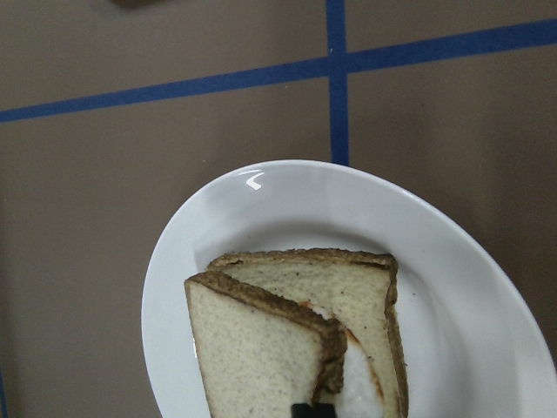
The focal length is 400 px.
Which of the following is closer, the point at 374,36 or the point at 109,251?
the point at 374,36

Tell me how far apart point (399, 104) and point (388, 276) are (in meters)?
0.085

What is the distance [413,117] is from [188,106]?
0.143 metres

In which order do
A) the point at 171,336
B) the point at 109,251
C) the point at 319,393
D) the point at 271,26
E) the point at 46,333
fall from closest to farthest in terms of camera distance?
the point at 319,393 < the point at 271,26 < the point at 171,336 < the point at 109,251 < the point at 46,333

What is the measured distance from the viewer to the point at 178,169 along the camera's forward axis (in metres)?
0.274

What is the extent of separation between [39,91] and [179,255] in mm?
207

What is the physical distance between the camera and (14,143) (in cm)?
36.4

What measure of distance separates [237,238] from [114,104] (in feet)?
0.482

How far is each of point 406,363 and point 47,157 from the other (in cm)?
32.1

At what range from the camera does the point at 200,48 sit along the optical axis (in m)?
0.252

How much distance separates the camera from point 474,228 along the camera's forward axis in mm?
190

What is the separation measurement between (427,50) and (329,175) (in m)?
0.075

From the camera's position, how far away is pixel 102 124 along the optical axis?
0.305 metres

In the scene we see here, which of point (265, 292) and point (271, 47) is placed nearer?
point (265, 292)

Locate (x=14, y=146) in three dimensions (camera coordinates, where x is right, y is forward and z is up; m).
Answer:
(-0.241, 0.365, 0.055)

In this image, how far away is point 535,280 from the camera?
0.593 ft

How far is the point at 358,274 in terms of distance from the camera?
7.64 inches

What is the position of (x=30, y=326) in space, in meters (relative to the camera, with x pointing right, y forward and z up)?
(-0.244, 0.392, -0.116)

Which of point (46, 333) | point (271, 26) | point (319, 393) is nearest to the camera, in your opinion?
point (319, 393)

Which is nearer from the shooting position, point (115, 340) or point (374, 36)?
point (374, 36)

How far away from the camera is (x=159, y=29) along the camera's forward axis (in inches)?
10.46

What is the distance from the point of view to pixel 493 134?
0.181m

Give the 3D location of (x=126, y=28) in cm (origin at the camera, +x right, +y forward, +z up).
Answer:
(-10.7, 28.0, 12.5)
